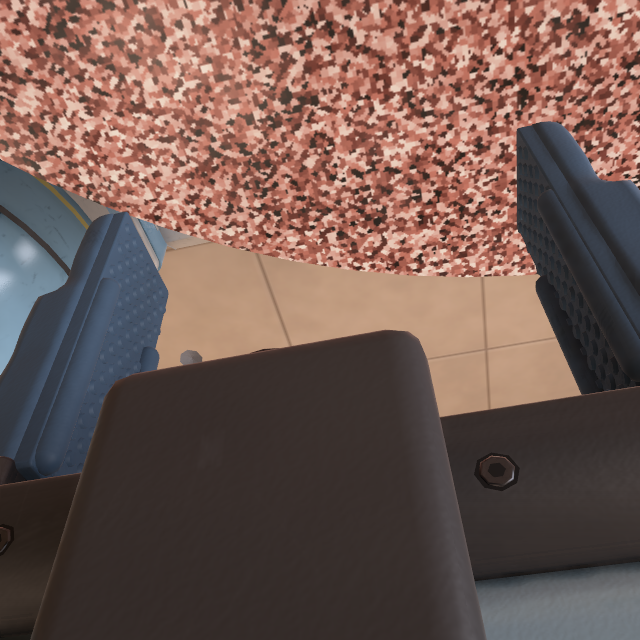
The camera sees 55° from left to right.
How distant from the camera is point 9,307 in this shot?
2.043 feet

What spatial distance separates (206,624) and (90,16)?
1.315 ft

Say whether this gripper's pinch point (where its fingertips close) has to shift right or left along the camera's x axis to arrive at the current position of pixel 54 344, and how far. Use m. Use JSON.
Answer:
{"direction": "left", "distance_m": 0.053}

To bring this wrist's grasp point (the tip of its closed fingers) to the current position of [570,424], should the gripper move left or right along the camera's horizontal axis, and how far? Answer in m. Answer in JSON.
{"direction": "right", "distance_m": 0.027}

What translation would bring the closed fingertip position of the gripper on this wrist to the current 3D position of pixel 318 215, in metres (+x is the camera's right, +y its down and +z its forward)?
(-0.003, -0.053, 0.304)

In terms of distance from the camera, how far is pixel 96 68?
0.38m

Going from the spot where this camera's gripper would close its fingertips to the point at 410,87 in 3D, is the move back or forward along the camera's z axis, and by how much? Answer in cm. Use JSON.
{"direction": "forward", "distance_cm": 24.0}

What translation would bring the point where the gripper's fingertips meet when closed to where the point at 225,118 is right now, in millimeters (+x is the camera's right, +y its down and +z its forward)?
(-64, -108, 251)

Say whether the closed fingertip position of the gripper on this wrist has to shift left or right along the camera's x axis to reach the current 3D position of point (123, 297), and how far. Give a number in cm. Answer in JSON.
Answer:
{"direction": "left", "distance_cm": 4.7}

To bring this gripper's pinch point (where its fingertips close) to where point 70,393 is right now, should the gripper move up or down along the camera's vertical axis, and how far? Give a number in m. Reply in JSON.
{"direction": "down", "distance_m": 0.039}

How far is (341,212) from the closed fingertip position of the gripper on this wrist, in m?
0.31

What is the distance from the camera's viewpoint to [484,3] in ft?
1.19

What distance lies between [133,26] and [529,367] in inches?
59.43

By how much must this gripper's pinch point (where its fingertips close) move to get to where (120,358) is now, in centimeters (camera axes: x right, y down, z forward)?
(-4.5, 3.4, -2.2)

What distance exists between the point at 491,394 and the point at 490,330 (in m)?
0.26

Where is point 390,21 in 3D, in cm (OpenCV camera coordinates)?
(4.2, -18.0, 36.9)

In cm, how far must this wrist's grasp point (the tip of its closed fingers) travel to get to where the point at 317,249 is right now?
32.7

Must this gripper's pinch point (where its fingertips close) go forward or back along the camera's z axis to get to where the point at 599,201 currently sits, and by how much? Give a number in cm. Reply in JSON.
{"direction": "back", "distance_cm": 4.4}

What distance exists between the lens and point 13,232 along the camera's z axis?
2.044 feet

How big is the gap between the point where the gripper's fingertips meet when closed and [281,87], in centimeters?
26.9
